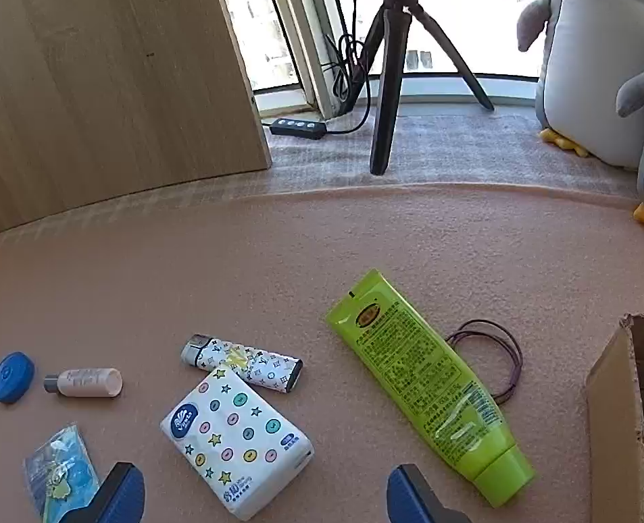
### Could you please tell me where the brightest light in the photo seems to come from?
The brightest light comes from the windows at the top of the photo.

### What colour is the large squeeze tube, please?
Lime green

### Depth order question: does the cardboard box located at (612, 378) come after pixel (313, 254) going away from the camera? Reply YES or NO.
NO.

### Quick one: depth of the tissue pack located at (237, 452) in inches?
Approx. 7.4 in.

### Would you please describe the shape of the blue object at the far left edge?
It is round, like a small disc.

